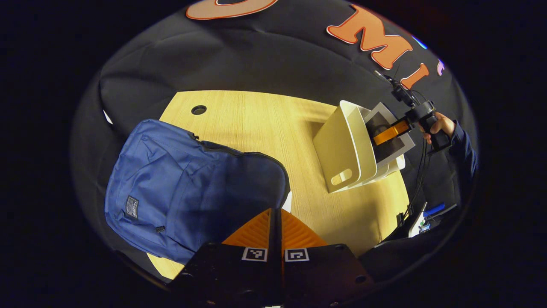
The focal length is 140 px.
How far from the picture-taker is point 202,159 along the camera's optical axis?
0.284 metres

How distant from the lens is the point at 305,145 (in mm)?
452

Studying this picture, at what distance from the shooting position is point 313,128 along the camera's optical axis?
0.512 m

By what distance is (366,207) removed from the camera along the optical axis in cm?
37.9

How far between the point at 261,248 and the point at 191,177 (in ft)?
0.829

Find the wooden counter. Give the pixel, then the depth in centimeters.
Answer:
[260,124], 44.7 centimeters

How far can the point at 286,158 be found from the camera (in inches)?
15.81

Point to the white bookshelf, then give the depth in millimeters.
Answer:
[348,148], 305 millimeters

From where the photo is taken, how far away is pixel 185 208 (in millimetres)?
213

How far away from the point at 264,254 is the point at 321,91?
68.4 centimetres

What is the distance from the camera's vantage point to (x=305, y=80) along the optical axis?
1.561 ft

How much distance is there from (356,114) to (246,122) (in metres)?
0.363

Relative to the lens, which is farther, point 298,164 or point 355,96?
point 355,96

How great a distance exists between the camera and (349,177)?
0.332 metres

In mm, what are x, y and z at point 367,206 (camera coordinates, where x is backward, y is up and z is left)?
(-382, -199, -347)

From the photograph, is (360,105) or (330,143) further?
(360,105)

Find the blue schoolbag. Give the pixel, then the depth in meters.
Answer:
(171, 188), 0.230 meters

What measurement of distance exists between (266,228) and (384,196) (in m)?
0.615

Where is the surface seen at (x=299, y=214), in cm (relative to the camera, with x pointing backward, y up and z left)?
(-31.7, -16.4, -7.0)

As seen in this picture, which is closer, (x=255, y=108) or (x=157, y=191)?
(x=157, y=191)
